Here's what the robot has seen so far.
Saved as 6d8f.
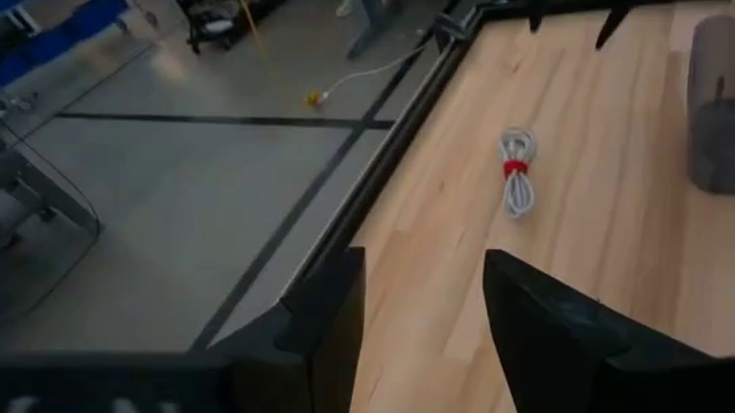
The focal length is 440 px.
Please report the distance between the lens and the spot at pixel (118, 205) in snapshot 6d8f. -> About 9 feet.
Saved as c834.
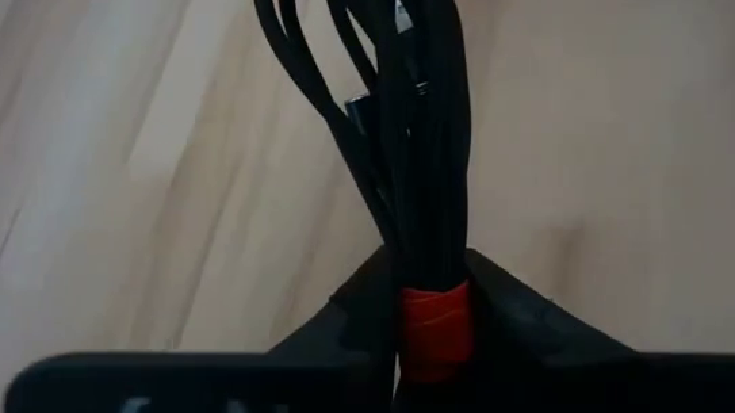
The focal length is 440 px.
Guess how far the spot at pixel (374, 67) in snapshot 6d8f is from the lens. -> 9 feet.
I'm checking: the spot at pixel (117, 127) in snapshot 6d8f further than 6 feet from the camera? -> Yes.
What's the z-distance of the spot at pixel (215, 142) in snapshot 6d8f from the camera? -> Roughly 9 feet.
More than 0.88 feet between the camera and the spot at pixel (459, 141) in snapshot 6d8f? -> Yes.
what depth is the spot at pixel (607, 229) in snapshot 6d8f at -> Looks like 1 foot.
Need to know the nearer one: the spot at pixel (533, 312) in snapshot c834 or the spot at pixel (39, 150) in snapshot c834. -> It's the spot at pixel (533, 312) in snapshot c834.
